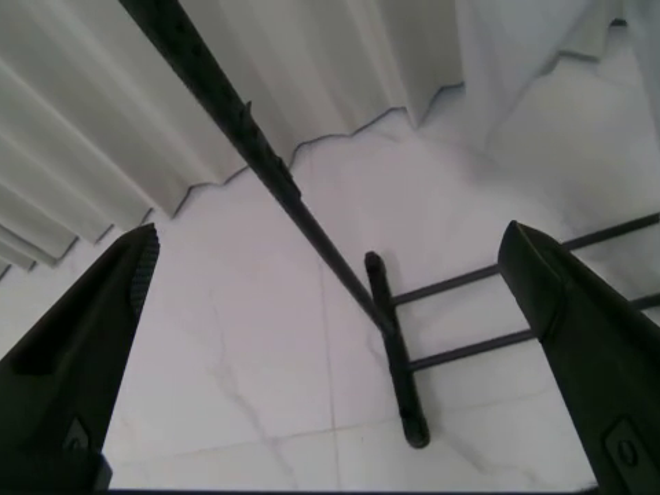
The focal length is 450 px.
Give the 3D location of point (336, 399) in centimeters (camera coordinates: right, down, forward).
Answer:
(1.0, 30.4, 89.9)

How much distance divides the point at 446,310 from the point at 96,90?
3.337 ft

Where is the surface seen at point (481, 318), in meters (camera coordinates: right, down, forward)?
(0.288, 0.136, 0.882)

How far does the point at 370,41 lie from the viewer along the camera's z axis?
1088 millimetres

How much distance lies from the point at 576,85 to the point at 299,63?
663 mm

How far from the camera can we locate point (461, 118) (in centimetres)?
116.6

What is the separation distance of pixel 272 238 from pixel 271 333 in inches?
10.94

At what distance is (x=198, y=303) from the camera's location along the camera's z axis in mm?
1176

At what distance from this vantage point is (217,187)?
1.41m

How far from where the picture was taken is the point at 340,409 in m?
0.89

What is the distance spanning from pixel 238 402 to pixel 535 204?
2.506 ft

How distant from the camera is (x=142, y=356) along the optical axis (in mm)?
1147

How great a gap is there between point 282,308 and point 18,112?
851 millimetres

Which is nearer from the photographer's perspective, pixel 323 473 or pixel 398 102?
pixel 323 473

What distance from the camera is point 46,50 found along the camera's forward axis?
100.6 centimetres

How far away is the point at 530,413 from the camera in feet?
2.52

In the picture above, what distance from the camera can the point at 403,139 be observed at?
1221 mm

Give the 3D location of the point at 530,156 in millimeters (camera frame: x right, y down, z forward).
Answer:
(444, -205, 1039)

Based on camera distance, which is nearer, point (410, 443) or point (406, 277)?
point (410, 443)

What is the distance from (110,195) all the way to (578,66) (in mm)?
1326

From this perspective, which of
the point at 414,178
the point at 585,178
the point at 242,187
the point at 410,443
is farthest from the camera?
the point at 242,187

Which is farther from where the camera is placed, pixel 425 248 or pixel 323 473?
pixel 425 248

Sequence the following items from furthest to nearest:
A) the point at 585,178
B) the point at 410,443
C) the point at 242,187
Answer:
the point at 242,187 → the point at 585,178 → the point at 410,443
